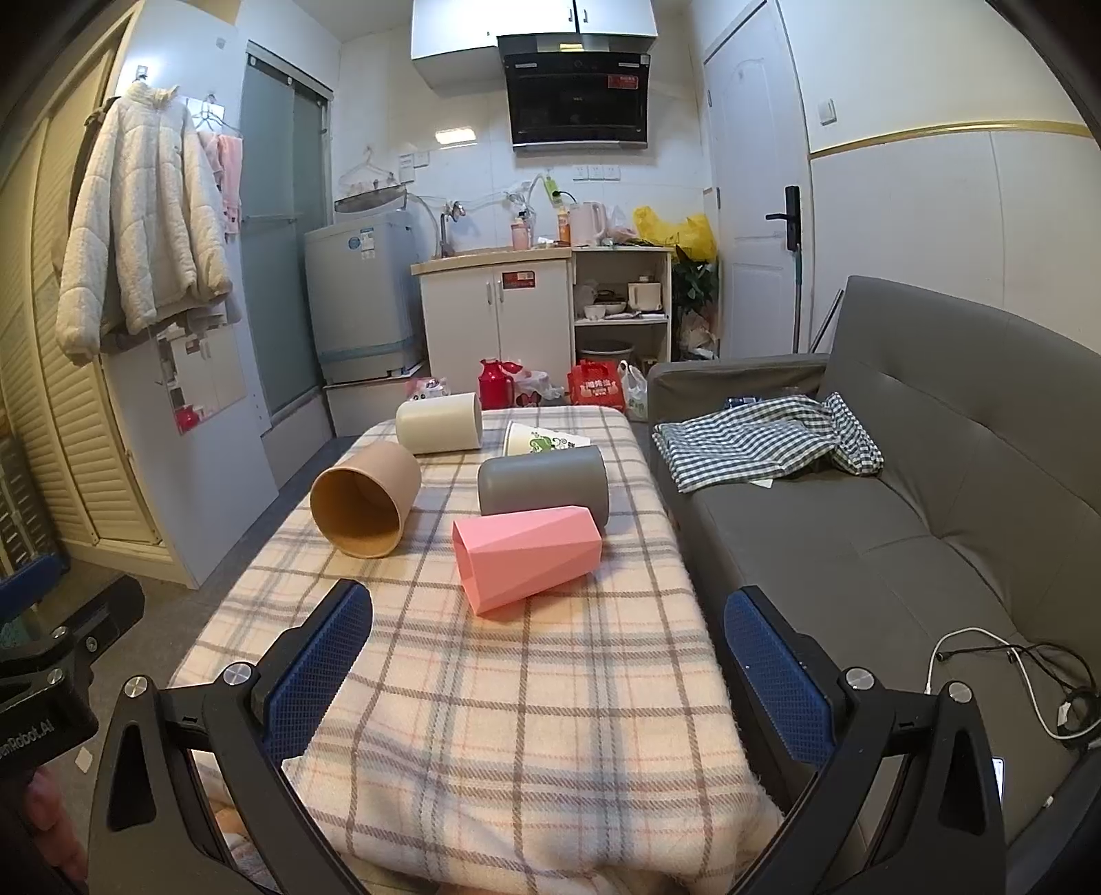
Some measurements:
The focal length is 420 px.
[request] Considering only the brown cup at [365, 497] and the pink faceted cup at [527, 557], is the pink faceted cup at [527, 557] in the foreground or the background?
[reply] the foreground
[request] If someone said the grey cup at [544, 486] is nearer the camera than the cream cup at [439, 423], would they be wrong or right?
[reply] right
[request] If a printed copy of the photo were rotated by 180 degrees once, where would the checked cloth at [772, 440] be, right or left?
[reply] left
